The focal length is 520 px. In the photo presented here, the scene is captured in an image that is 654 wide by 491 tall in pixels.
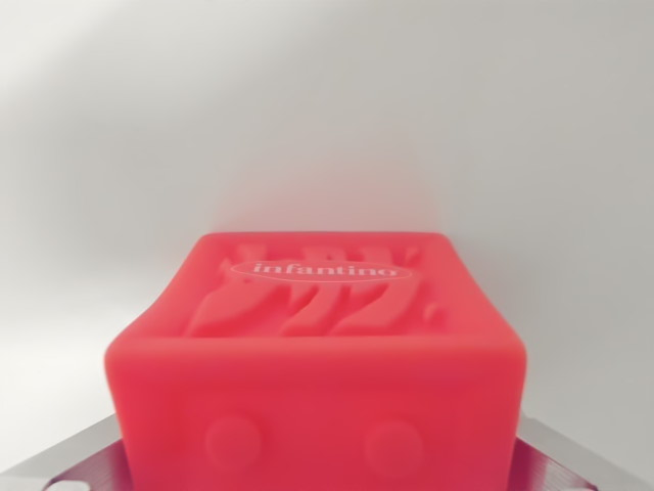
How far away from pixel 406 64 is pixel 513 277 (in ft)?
0.169

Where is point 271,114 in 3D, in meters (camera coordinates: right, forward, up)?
(-0.013, 0.105, 0.027)

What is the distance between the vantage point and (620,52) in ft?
0.334

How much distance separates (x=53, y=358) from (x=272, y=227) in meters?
0.061

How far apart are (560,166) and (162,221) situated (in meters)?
0.085

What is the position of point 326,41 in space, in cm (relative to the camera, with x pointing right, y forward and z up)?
(-0.2, 10.1, 4.0)

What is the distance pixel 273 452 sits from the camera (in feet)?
0.237

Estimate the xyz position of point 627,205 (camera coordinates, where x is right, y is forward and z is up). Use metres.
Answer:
(0.062, 0.111, 0.009)

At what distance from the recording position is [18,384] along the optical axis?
12.4 centimetres

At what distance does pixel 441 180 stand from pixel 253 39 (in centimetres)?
4.7

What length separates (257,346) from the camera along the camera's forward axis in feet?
0.226

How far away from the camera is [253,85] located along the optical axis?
0.104m

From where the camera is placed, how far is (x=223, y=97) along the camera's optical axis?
0.343 feet

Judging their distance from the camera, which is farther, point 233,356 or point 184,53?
point 184,53

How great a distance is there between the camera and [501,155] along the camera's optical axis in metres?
0.108

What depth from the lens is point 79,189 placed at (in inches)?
4.33

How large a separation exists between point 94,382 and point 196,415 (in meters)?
0.066

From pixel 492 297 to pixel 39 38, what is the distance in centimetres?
10.8

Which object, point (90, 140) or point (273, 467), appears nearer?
point (273, 467)

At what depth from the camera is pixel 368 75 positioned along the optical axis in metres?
0.103

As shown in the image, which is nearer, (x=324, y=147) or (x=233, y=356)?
(x=233, y=356)
